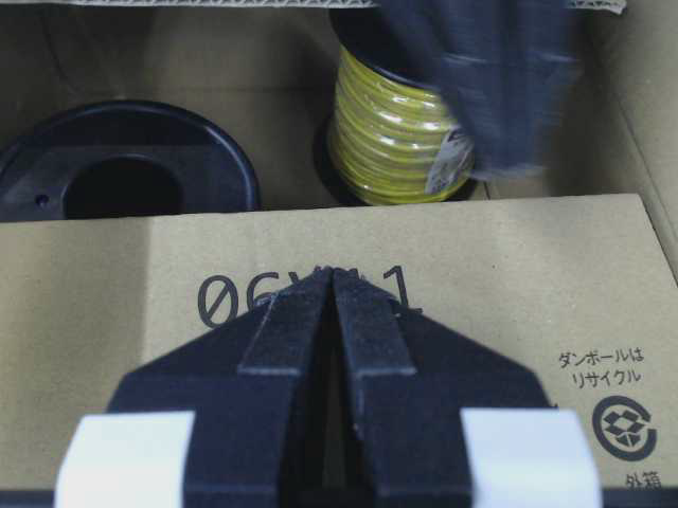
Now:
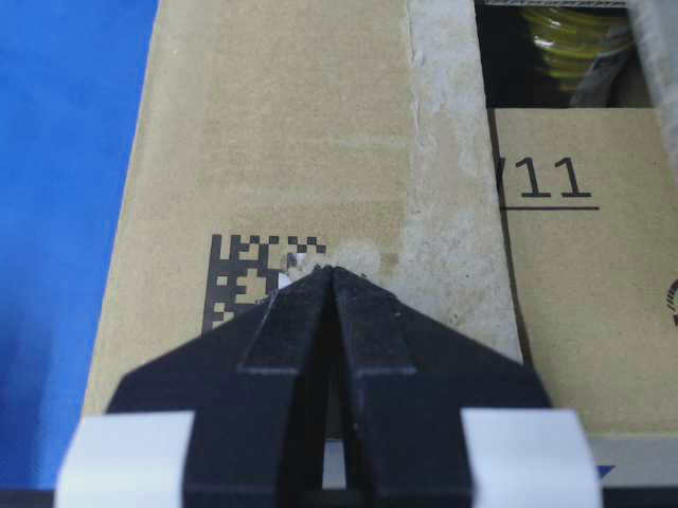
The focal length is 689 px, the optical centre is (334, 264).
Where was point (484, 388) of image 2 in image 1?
on the gripper
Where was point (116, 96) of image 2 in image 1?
out of view
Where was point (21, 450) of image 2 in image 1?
out of view
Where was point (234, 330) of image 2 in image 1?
on the gripper
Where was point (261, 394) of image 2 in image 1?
on the gripper
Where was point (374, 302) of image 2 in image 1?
on the gripper
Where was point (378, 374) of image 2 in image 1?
on the gripper
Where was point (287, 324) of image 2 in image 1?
on the gripper
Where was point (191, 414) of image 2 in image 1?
on the gripper
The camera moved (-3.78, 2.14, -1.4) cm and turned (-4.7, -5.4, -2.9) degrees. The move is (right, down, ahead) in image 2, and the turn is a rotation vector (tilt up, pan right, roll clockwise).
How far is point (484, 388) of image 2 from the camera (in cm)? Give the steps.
Same point in image 1: it moves with the camera, so can't triangulate
Depth by eye ≈ 9.1 cm
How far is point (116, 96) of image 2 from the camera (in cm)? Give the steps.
Same point in image 1: out of view, so can't triangulate
Depth by eye ≈ 37.1 cm
